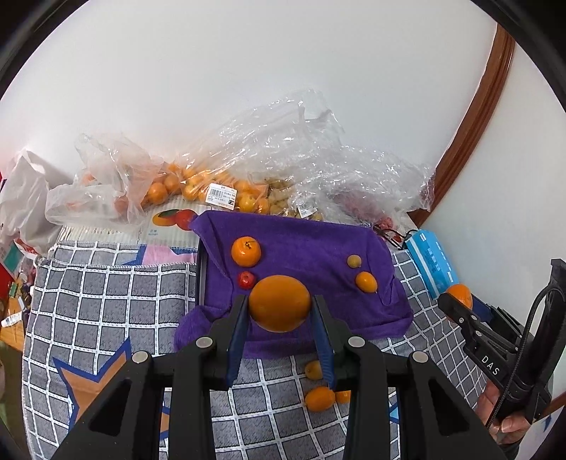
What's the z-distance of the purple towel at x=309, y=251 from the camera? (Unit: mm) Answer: 374 mm
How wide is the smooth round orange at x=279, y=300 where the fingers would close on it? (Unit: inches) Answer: 1.3 in
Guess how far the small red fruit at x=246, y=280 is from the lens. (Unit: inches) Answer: 11.2 in
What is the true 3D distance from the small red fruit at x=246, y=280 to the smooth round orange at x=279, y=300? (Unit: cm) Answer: 18.4 cm
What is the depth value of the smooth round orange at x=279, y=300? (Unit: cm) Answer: 10.6 cm
